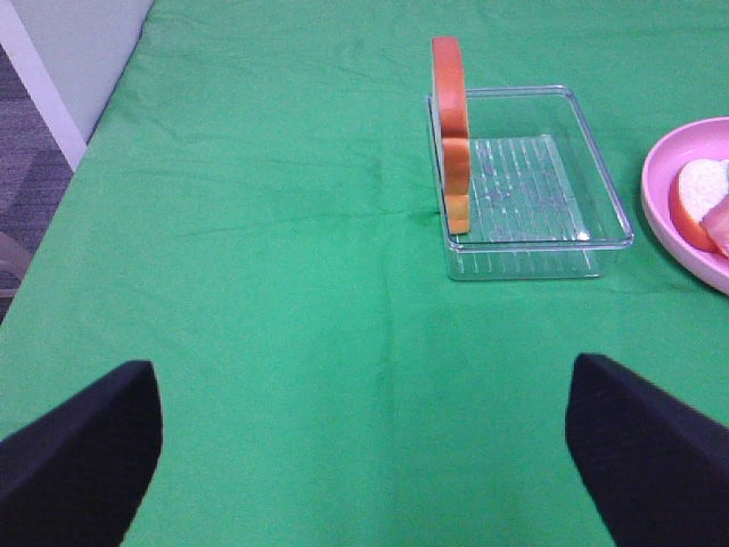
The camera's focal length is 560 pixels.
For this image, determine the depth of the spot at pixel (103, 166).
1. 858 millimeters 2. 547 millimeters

2

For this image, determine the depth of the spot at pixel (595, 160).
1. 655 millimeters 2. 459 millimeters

2

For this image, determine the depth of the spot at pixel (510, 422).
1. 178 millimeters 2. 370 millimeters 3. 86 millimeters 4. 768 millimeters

2

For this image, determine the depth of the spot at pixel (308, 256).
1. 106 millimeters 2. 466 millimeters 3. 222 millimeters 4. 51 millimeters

2

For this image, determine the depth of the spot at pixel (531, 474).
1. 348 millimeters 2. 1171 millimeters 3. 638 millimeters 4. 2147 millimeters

1

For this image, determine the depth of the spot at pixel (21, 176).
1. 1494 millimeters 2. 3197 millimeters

1

